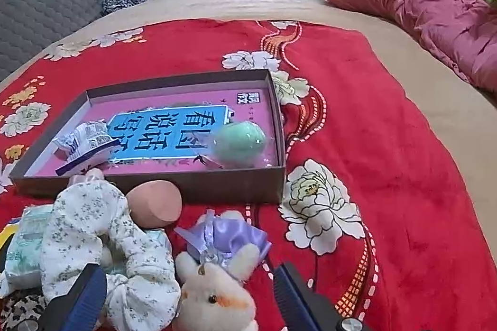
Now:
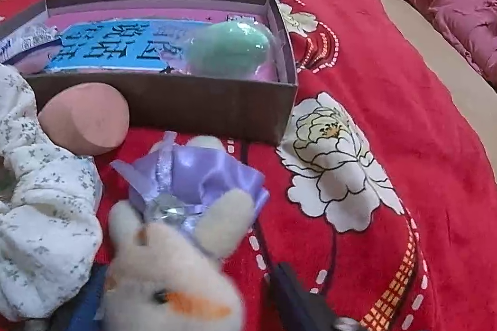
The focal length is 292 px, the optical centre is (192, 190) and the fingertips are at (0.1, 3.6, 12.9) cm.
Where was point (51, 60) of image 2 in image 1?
[111, 153]
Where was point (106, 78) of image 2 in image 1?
[164, 175]
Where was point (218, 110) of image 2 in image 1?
[237, 188]
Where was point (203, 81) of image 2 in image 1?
[225, 173]
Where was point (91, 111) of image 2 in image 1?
[160, 201]
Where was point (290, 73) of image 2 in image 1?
[281, 157]
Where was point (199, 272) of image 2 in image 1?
[231, 287]
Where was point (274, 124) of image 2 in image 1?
[275, 190]
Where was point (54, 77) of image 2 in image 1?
[125, 173]
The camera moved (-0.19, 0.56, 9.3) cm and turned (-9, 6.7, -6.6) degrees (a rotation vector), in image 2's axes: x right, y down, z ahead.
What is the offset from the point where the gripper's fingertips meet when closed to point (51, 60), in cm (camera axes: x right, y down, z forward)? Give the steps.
In image 1: (111, 153)
Lens distortion: too large to triangulate
Depth by eye ~ 22.2 cm
Right of the camera ~ -12.7 cm
Down from the camera ~ -11.8 cm
Offset = (right, down, depth) - fingertips = (-12.7, -11.8, 22.2) - (0.1, 3.6, 12.9) = (-12.8, -15.4, 9.3) cm
Would closing now pinch that exact spot? no
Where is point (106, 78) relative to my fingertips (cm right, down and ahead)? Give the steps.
In image 1: (164, 175)
Lens distortion: too large to triangulate
Depth by eye ~ 14.5 cm
Right of the camera ~ -4.6 cm
Down from the camera ~ -6.1 cm
Offset = (right, down, depth) - fingertips = (-4.6, -6.1, 14.5) - (0.1, 3.6, 12.9) = (-4.7, -9.7, 1.6) cm
Would closing now pinch that exact spot? no
